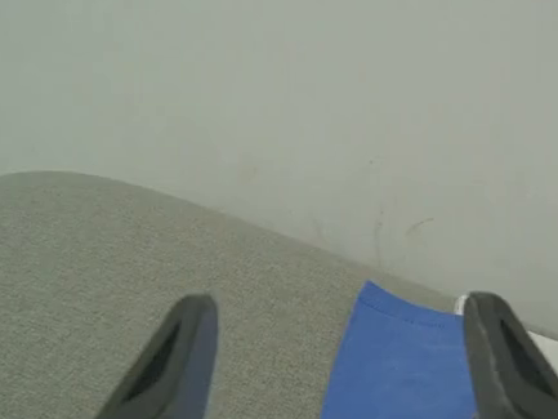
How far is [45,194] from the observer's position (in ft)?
1.501

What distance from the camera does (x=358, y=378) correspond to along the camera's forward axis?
1.056 feet

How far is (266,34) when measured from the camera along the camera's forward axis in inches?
21.65

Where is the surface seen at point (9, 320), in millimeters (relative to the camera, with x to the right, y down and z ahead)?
(-129, 54, 322)

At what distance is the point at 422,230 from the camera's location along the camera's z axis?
56.6cm

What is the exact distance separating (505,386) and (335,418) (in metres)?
0.224

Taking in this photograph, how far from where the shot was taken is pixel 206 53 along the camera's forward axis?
575 mm

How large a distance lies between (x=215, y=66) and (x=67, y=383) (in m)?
0.355

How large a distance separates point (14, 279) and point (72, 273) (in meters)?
0.029

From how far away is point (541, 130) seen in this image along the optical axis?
500 millimetres

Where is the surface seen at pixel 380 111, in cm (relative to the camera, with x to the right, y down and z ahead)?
(8.7, -8.4, 54.0)

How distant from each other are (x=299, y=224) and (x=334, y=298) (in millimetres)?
219

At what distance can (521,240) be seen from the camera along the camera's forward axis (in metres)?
0.539

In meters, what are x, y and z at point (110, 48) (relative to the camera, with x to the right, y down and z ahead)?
(-0.152, -0.146, 0.602)

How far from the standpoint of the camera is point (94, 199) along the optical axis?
1.518 feet

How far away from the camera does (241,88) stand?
0.577 meters

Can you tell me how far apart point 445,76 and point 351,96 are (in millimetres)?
82

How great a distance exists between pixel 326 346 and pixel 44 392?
0.143m
